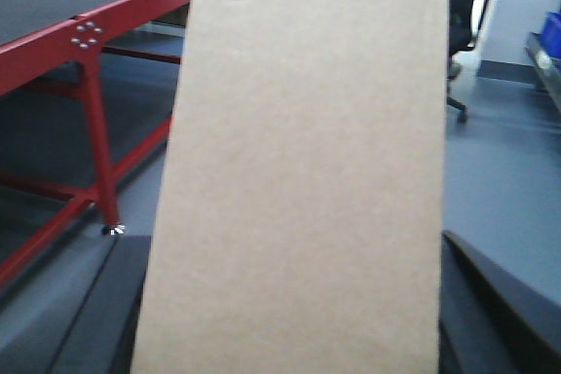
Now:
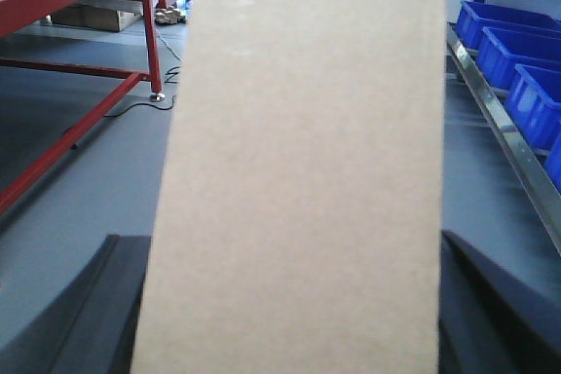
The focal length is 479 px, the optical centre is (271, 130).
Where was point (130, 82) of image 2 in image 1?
hidden
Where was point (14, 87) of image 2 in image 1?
[125, 72]
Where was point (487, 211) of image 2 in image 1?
out of view
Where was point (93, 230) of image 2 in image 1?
hidden
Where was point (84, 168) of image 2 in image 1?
hidden
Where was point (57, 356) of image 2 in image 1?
on the gripper
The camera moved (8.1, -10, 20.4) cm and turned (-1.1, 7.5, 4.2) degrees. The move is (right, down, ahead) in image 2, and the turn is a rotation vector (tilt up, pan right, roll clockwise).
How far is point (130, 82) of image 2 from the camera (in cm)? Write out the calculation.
Same point in image 1: hidden, so can't triangulate
Estimated depth ≈ 236.0 cm
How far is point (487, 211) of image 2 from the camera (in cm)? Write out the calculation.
Same point in image 1: out of view, so can't triangulate
Estimated depth ≈ 179.6 cm
